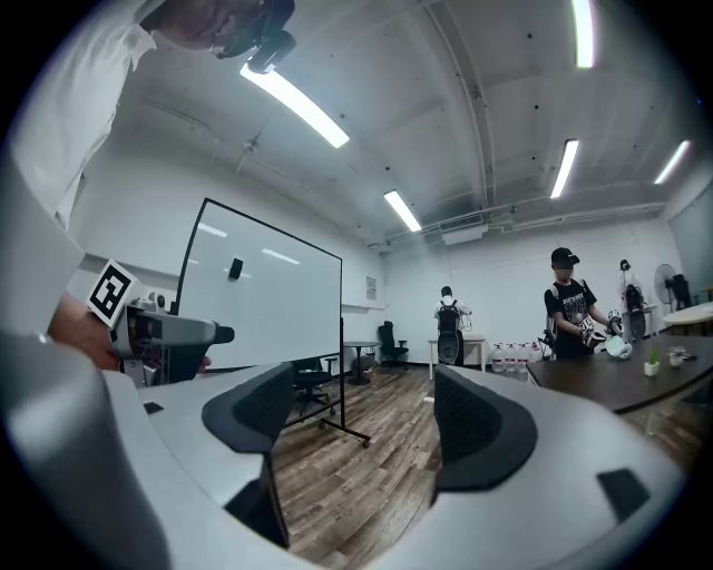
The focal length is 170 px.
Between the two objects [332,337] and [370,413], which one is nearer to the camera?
[332,337]

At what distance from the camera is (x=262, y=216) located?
2.25 metres

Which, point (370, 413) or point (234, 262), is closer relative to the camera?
point (234, 262)

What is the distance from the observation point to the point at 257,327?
920 millimetres

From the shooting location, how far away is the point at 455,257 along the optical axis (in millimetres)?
3907

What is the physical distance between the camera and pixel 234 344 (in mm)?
786

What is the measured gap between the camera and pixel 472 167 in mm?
2275

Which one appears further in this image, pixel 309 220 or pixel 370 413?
pixel 309 220

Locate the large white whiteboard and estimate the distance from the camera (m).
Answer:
(262, 295), 0.978 m

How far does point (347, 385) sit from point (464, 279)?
3536 millimetres

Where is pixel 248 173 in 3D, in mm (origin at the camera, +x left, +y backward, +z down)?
(1663, -2034, -1702)

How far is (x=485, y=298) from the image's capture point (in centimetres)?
332.3

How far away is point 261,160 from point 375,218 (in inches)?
101.74

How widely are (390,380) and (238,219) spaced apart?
3479 mm

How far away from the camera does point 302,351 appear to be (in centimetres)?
115.8

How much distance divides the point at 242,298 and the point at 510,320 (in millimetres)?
4586

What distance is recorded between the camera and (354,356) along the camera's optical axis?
3666mm

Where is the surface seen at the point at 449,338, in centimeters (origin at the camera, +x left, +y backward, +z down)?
(-144.6, -236.2, 87.0)
